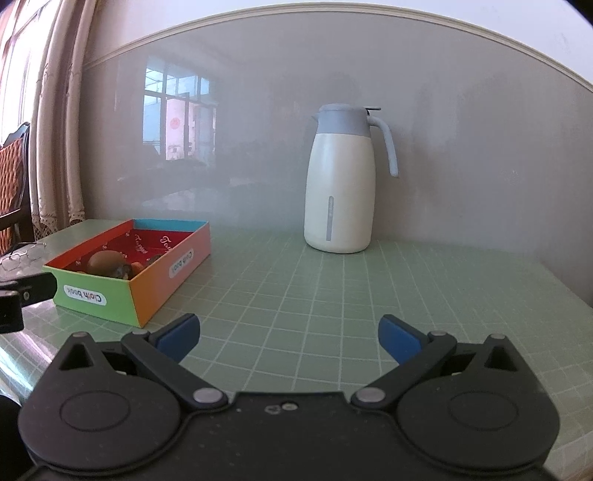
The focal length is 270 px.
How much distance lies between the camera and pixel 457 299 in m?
0.33

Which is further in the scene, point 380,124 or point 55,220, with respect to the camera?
point 55,220

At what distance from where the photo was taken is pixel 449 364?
7.6cm

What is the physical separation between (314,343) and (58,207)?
0.89m

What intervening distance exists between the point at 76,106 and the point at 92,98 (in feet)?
0.21

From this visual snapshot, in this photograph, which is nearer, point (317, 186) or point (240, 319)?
point (240, 319)

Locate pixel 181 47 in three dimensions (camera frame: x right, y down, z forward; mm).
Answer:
(-282, -531, 521)

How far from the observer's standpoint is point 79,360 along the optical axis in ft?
0.22

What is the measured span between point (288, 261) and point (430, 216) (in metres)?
0.33

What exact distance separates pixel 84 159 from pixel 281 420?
986 millimetres

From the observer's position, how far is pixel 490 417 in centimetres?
4.0

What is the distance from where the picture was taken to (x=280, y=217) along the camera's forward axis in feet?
2.02

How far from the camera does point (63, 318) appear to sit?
0.25 metres

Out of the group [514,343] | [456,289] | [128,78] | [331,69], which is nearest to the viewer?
[514,343]

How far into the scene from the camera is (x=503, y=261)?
464 millimetres

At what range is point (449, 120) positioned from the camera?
0.47 metres

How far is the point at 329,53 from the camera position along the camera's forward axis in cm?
47.5

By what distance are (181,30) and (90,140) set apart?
0.45 meters

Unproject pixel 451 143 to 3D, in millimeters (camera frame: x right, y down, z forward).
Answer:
(344, -236, 484)

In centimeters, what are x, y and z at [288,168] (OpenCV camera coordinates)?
(-0.6, -18.3, 57.8)

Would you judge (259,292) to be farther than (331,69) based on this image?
No

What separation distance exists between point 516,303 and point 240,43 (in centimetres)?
75.0

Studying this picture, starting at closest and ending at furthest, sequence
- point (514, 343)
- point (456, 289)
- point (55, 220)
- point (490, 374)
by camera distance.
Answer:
point (490, 374)
point (514, 343)
point (456, 289)
point (55, 220)
